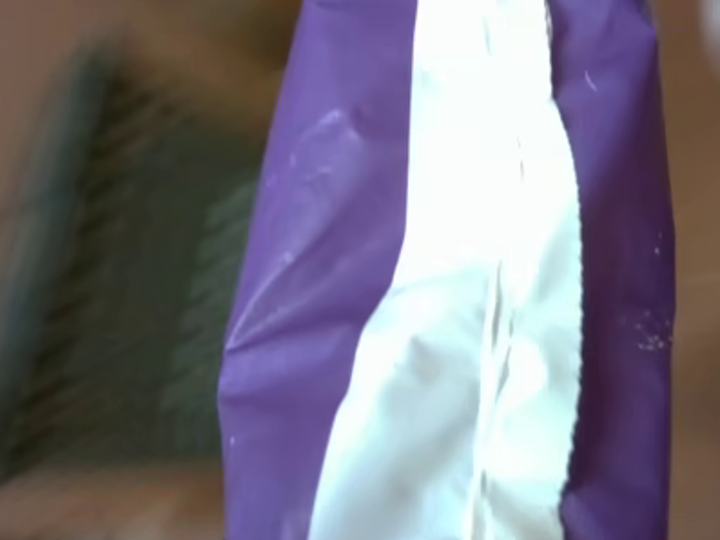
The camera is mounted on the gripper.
Question: How far from the camera would you say point <418, 38> is in centimeters? Number only.
Answer: 7.3

Question: Which of the two, point <113, 15> or point <144, 163>, is further from the camera?
Answer: point <113, 15>

Question: Distance of point <479, 136> from camera < 10 cm?
Answer: Yes

Question: How far are point <113, 15> and point <428, 8> from each other in centimeters? Number only.
Answer: 96.3

Question: Please determine how far apart point <418, 38> and point <144, 163> are. Measure in centimeters. Number only.
Answer: 52.3

Question: point <64, 444> or point <11, 129> nearer to camera
Answer: point <64, 444>

